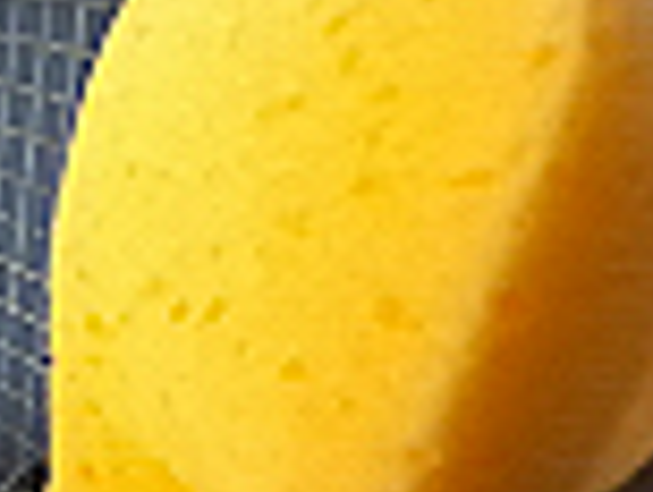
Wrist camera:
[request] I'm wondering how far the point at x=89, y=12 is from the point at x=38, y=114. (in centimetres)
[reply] 13.5 centimetres.
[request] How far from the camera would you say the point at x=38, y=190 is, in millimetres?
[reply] 822 millimetres.
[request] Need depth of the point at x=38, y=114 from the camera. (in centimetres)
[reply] 81.2 centimetres.
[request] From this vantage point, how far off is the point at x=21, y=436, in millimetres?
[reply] 877 millimetres.
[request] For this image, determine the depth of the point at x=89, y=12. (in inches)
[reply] 29.9 inches.
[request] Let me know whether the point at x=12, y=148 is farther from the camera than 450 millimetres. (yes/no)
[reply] Yes.
